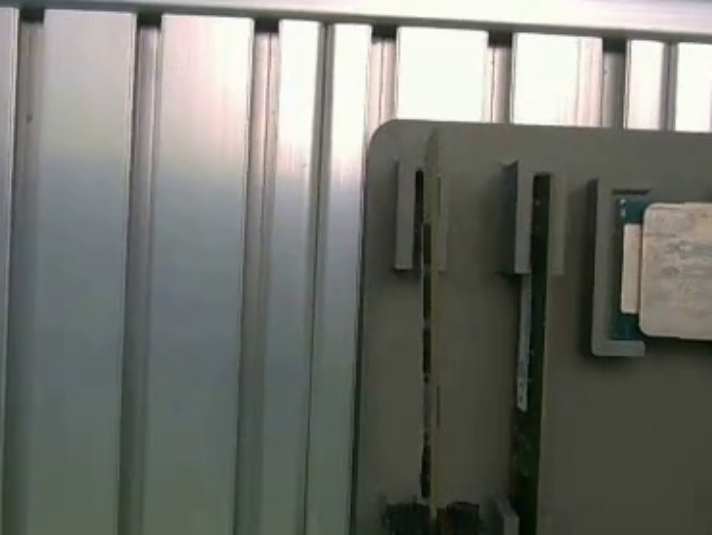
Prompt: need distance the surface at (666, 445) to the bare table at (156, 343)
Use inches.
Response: Roughly 7 in in a straight line.

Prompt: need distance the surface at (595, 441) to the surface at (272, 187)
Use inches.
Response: Roughly 5 in in a straight line.

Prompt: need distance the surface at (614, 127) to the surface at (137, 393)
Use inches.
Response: Roughly 7 in in a straight line.

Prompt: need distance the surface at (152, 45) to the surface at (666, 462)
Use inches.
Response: Roughly 9 in in a straight line.

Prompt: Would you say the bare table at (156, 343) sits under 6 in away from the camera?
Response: no

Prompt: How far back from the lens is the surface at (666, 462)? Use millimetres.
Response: The camera is 251 mm from the surface at (666, 462).

